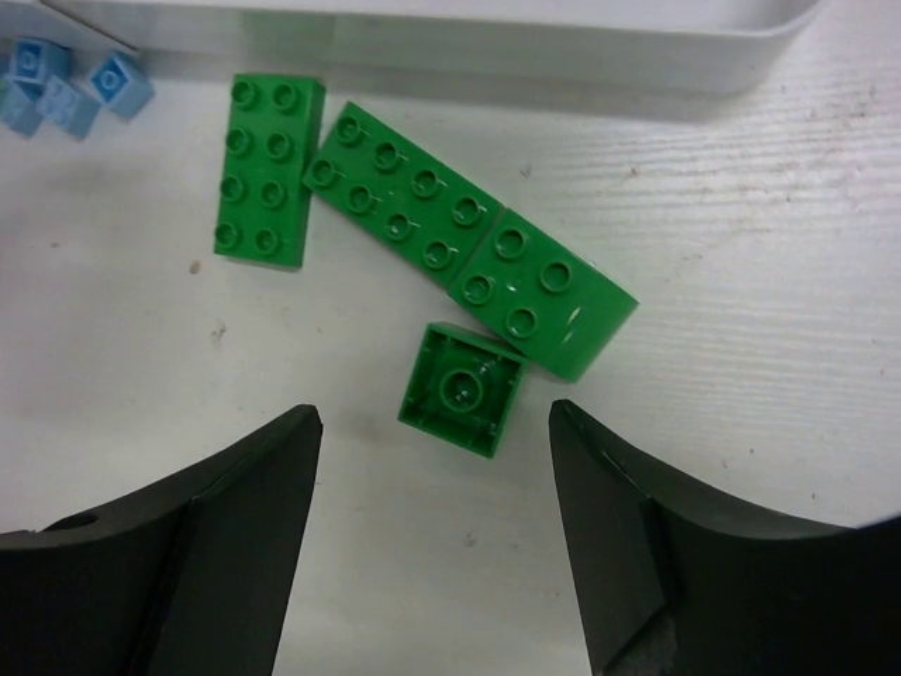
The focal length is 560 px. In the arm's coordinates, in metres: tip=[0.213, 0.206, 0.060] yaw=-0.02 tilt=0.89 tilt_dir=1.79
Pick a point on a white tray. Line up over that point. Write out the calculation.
White tray: pixel (708, 45)
Spot straight below the gripper: (452, 405)
Error right in the image ≈ 0.069 m
Error up in the image ≈ 0.091 m
Image right, in the arm's axes = (cos(yaw), sin(yaw)) = (cos(-0.02), sin(-0.02)) = (1.000, -0.020)
Image up, in the arm's axes = (-sin(yaw), cos(yaw)) = (0.020, 1.000)
Move = error right × image right + error up × image up = 0.069 × (1.000, -0.020) + 0.091 × (0.020, 1.000) = (0.071, 0.090) m
New position = tip + move = (0.213, 0.206) + (0.071, 0.090) = (0.284, 0.296) m
Length of the move = √(0.071² + 0.090²) = 0.115 m
Lined up to begin with (within 0.02 m)? 0.115 ≥ 0.02, so no
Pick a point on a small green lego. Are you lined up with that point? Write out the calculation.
Small green lego: pixel (468, 373)
Spot straight below the gripper: (452, 405)
Error right in the image ≈ 0.004 m
Error up in the image ≈ 0.009 m
Image right, in the arm's axes = (cos(yaw), sin(yaw)) = (cos(-0.02), sin(-0.02)) = (1.000, -0.020)
Image up, in the arm's axes = (-sin(yaw), cos(yaw)) = (0.020, 1.000)
Move = error right × image right + error up × image up = 0.004 × (1.000, -0.020) + 0.009 × (0.020, 1.000) = (0.004, 0.009) m
New position = tip + move = (0.213, 0.206) + (0.004, 0.009) = (0.217, 0.215) m
Length of the move = √(0.004² + 0.009²) = 0.010 m
Lined up (within 0.02 m)? 0.010 < 0.02, so yes
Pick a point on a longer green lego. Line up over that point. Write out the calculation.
Longer green lego: pixel (373, 175)
Spot straight below the gripper: (452, 405)
Error right in the image ≈ -0.027 m
Error up in the image ≈ 0.072 m
Image right, in the arm's axes = (cos(yaw), sin(yaw)) = (cos(-0.02), sin(-0.02)) = (1.000, -0.020)
Image up, in the arm's axes = (-sin(yaw), cos(yaw)) = (0.020, 1.000)
Move = error right × image right + error up × image up = -0.027 × (1.000, -0.020) + 0.072 × (0.020, 1.000) = (-0.026, 0.073) m
New position = tip + move = (0.213, 0.206) + (-0.026, 0.073) = (0.187, 0.279) m
Length of the move = √((-0.026)² + 0.073²) = 0.077 m
Lined up to begin with (within 0.02 m)? 0.077 ≥ 0.02, so no
